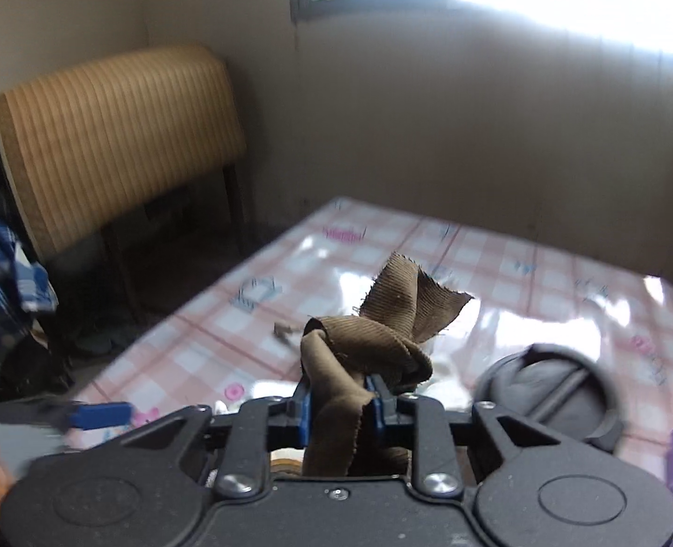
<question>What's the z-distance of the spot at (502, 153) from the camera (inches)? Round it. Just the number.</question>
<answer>36</answer>
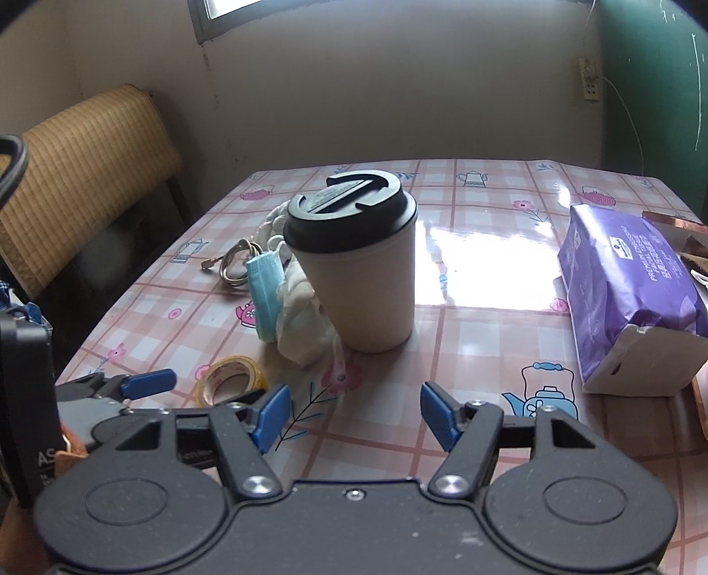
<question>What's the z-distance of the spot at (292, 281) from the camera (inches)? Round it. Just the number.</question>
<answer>10</answer>
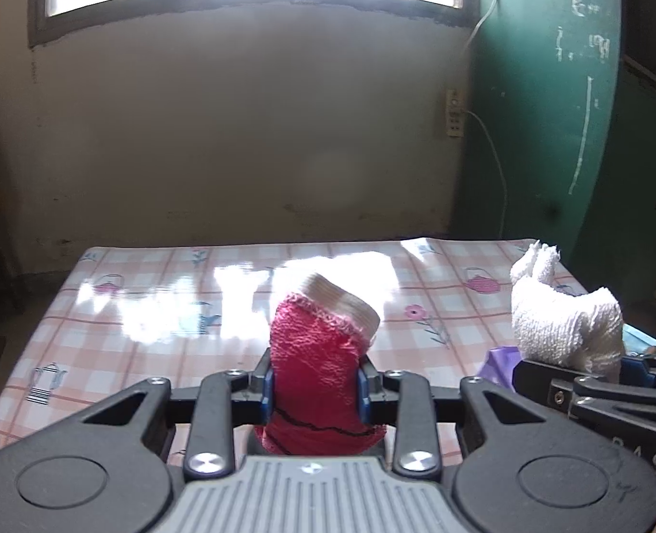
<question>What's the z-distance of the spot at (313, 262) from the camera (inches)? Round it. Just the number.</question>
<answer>22</answer>
